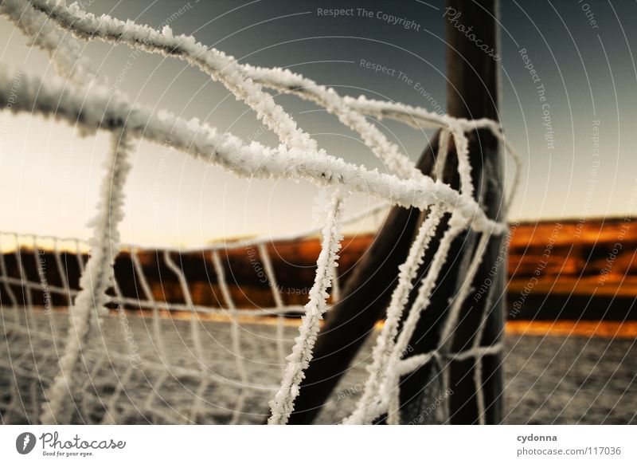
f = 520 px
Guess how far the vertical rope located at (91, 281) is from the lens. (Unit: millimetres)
194

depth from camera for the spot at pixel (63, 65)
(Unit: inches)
6.9

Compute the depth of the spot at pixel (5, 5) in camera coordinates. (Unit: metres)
0.171

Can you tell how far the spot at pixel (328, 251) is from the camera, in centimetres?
24.2

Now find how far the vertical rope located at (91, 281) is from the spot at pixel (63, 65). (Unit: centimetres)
7.6

